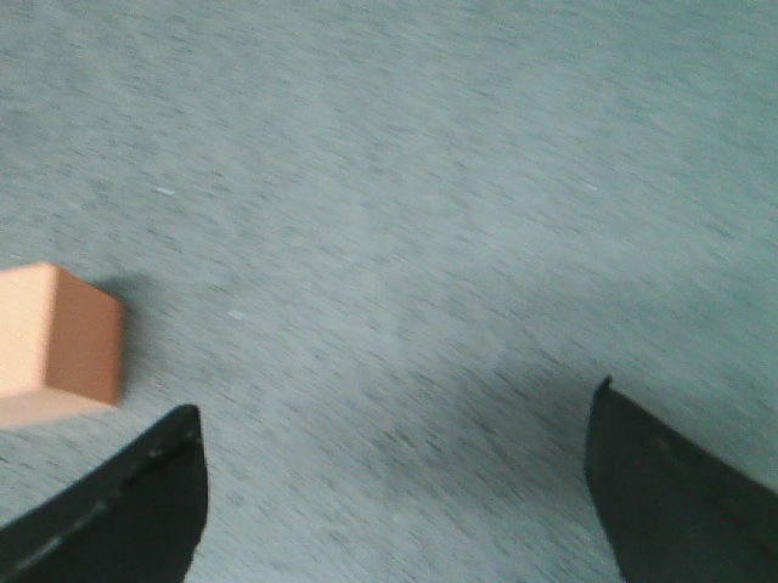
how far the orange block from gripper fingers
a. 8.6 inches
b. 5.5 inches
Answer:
a
